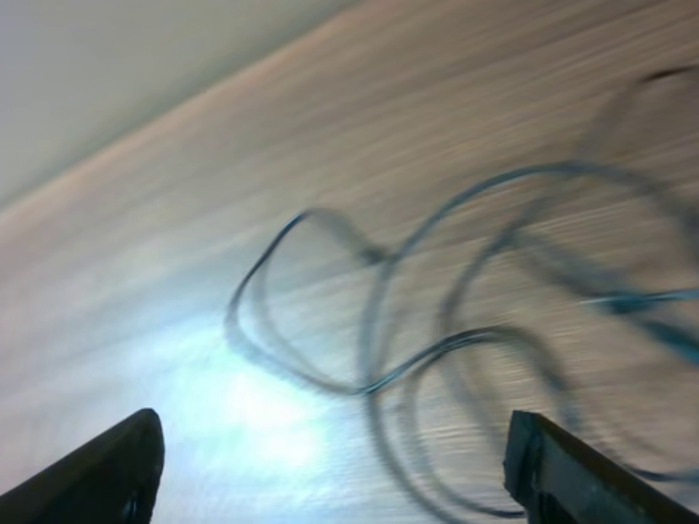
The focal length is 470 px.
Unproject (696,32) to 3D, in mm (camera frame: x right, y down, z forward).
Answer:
(205, -135, 279)

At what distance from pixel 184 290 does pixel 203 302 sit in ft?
0.09

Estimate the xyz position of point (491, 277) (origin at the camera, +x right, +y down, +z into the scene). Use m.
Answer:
(0.089, 0.010, 0.297)

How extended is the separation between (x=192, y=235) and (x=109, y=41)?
187mm

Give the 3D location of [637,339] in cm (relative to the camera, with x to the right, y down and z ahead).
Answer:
(15.4, 4.2, 25.4)

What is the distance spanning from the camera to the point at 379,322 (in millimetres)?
323

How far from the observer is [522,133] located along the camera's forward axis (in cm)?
31.2

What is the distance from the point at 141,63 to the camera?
1.448 feet

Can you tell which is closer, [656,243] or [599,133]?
[656,243]

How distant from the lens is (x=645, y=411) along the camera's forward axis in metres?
0.24

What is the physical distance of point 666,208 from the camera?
26.4cm

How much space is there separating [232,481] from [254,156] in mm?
263

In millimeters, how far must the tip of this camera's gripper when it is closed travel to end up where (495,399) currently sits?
208

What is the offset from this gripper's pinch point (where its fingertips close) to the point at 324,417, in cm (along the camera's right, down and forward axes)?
(-1.6, 7.2, 22.9)

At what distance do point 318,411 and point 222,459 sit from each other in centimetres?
9.0

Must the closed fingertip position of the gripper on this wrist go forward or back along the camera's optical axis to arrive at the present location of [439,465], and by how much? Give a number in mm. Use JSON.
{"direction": "forward", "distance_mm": 188}

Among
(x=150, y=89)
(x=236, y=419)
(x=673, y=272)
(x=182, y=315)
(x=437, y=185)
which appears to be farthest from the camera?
(x=150, y=89)

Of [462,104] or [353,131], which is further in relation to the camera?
[353,131]

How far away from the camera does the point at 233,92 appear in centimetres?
44.7

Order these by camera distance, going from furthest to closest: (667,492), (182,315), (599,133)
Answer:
(182,315) > (599,133) > (667,492)

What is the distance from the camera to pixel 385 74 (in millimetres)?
373

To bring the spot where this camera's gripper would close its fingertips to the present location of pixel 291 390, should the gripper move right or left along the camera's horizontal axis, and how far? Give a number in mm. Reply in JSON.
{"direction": "left", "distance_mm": 40}

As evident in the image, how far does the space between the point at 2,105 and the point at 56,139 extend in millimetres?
63

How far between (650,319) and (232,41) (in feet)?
1.32

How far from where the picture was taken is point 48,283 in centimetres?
50.6

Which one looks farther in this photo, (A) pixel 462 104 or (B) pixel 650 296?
(A) pixel 462 104

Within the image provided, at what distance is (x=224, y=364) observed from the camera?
1.223ft
